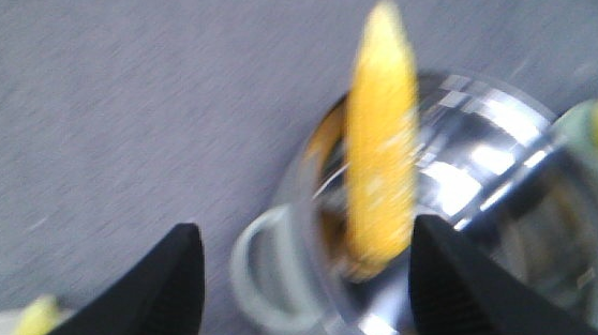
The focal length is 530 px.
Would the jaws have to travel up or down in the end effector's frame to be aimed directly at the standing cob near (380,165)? down
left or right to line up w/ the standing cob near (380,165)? right
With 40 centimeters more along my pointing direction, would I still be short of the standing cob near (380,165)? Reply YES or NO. NO
